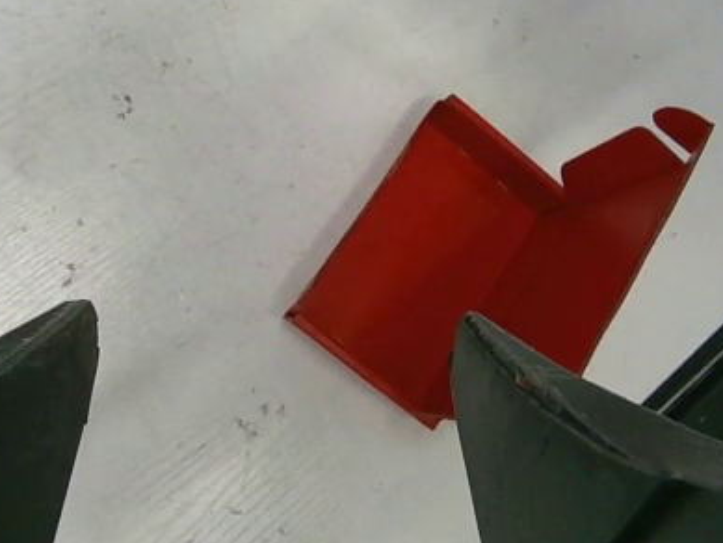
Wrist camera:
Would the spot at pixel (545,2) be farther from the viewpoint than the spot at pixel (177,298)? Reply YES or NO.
YES
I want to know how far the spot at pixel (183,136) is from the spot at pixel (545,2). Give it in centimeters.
~21.3cm
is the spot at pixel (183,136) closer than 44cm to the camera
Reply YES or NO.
YES
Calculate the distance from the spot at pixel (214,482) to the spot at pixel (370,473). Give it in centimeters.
~7.1cm
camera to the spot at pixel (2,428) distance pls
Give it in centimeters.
~10.1cm
